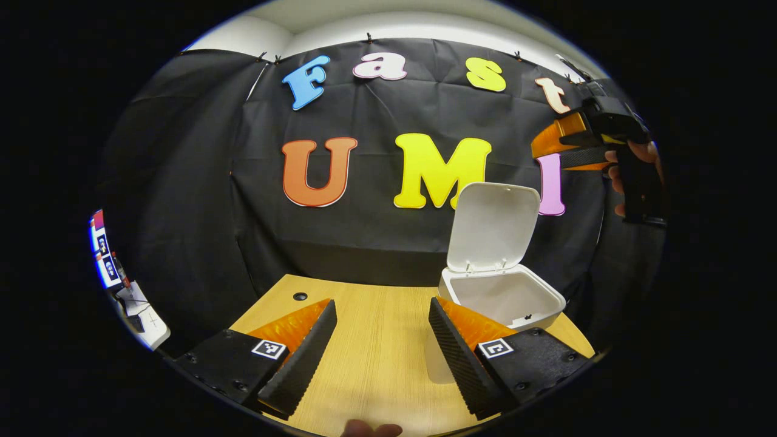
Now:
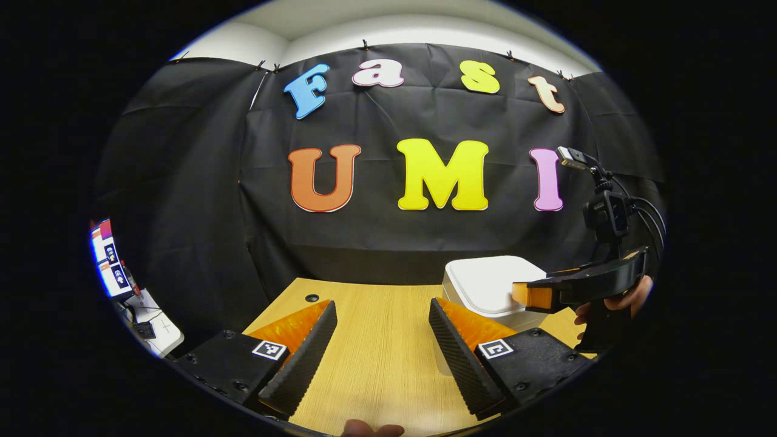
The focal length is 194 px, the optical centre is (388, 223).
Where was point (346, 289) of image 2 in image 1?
[336, 288]
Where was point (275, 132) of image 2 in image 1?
[270, 123]
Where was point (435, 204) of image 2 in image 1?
[433, 203]
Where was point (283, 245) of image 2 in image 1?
[273, 240]
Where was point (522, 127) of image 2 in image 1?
[528, 128]
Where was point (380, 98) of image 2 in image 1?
[381, 90]
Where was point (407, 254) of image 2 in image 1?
[401, 253]
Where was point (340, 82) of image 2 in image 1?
[341, 74]
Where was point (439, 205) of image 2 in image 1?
[437, 204]
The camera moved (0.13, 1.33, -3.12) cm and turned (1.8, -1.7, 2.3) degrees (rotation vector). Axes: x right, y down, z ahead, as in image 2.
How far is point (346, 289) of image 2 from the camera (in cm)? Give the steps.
In image 1: (336, 288)
Lens distortion: too large to triangulate
Depth by eye ≈ 68.3 cm
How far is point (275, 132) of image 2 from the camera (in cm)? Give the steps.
In image 1: (270, 123)
Lens distortion: too large to triangulate
Depth by eye ≈ 62.2 cm
